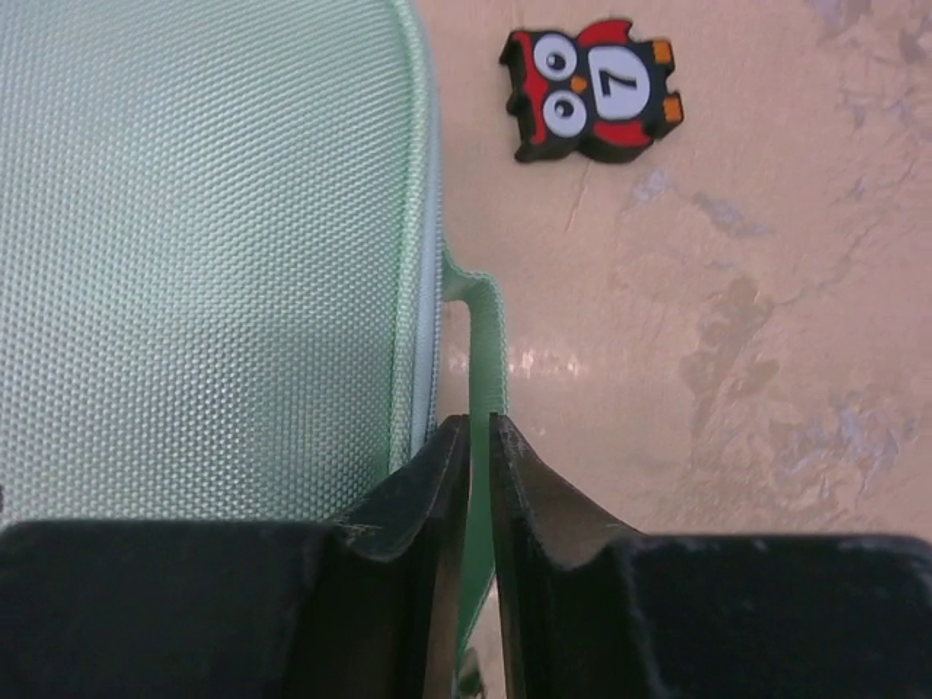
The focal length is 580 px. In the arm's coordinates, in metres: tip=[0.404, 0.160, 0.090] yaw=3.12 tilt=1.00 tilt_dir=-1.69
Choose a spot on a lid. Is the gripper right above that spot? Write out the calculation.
Lid: pixel (204, 262)
Where the gripper would land: (443, 426)
Offset right in the picture ≈ -0.064 m
Offset up in the picture ≈ 0.037 m
Picture right, in the arm's axes = (cos(yaw), sin(yaw)) = (cos(3.12), sin(3.12)) = (-1.000, 0.022)
Picture up, in the arm's axes = (-sin(yaw), cos(yaw)) = (-0.022, -1.000)
Move = offset right * picture right + offset up * picture up = -0.064 * (-1.000, 0.022) + 0.037 * (-0.022, -1.000) = (0.063, -0.038) m
Target = tip + move = (0.404, 0.160) + (0.063, -0.038) = (0.467, 0.122) m
Length of the move = sqrt(0.063^2 + (-0.038)^2) = 0.074 m
Lined up (within 0.02 m)? 0.074 >= 0.02, so no
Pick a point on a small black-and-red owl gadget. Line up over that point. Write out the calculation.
Small black-and-red owl gadget: pixel (590, 91)
Where the gripper would land: (443, 426)
Offset right in the picture ≈ 0.055 m
Offset up in the picture ≈ 0.132 m
Picture right, in the arm's axes = (cos(yaw), sin(yaw)) = (cos(3.12), sin(3.12)) = (-1.000, 0.022)
Picture up, in the arm's axes = (-sin(yaw), cos(yaw)) = (-0.022, -1.000)
Move = offset right * picture right + offset up * picture up = 0.055 * (-1.000, 0.022) + 0.132 * (-0.022, -1.000) = (-0.058, -0.131) m
Target = tip + move = (0.404, 0.160) + (-0.058, -0.131) = (0.346, 0.029) m
Length of the move = sqrt((-0.058)^2 + (-0.131)^2) = 0.143 m
Lined up already (within 0.02 m)? 0.143 >= 0.02, so no
